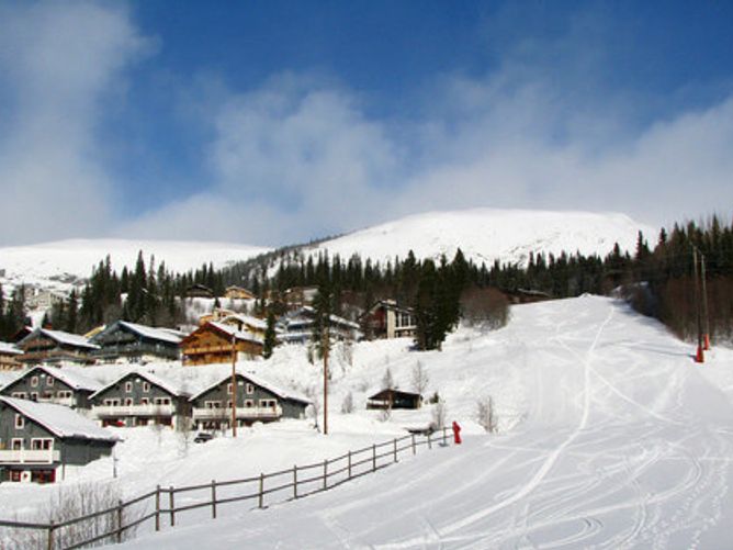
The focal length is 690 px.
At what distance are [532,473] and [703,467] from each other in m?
5.71

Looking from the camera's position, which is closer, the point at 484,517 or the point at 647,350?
the point at 484,517

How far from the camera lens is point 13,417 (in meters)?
54.3

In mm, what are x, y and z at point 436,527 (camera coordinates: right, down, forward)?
(1552, 5627, 15442)

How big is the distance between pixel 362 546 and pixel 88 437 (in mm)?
46302

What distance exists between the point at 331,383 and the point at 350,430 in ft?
80.8

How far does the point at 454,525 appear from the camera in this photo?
15542mm

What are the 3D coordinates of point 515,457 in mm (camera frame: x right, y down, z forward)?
(6008, 7369, 28005)

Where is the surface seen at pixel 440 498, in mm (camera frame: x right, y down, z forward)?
(2086, 6312, 19526)

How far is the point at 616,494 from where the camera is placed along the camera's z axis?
61.6 feet

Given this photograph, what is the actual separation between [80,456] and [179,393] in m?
17.8

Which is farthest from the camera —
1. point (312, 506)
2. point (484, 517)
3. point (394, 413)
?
point (394, 413)

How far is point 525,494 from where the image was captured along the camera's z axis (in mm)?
19320

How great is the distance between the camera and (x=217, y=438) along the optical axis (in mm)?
54390

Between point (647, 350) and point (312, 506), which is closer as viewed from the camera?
point (312, 506)

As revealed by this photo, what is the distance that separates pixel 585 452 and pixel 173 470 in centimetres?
2265

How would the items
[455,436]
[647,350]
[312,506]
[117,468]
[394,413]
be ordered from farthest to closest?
1. [647,350]
2. [394,413]
3. [117,468]
4. [455,436]
5. [312,506]

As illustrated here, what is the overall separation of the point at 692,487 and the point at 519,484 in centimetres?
482

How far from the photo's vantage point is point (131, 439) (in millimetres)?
62248

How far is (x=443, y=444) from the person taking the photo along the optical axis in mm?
35773

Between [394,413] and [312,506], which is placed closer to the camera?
[312,506]

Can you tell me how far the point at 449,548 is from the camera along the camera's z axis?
13.3 meters

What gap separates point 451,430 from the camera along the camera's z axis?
47.5 meters
